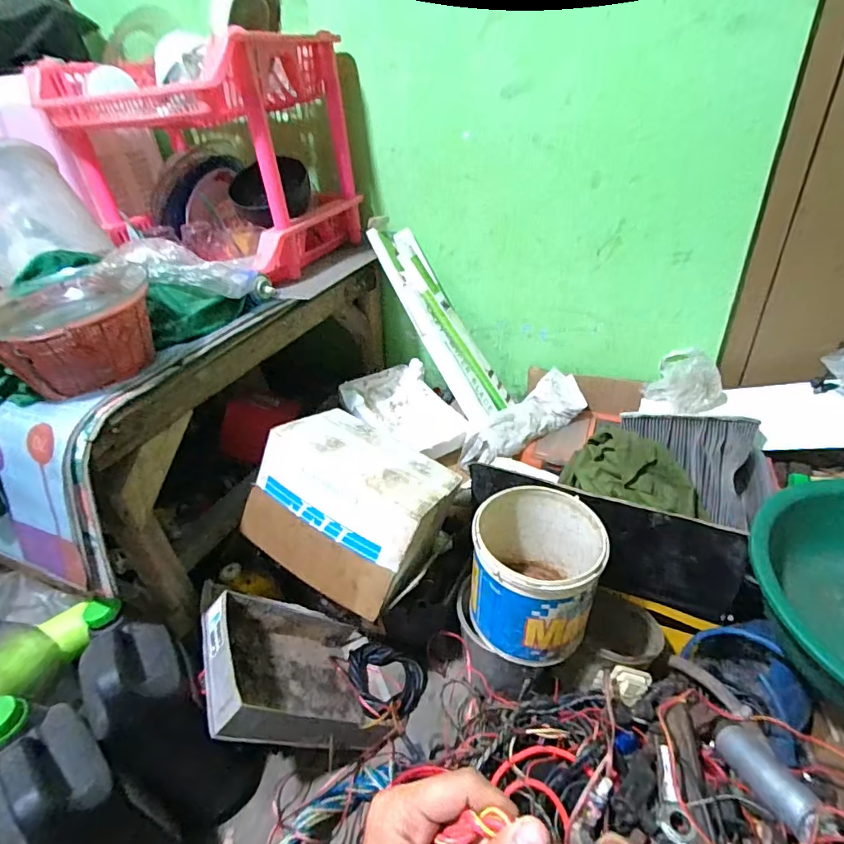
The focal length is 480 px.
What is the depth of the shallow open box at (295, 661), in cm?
77.9
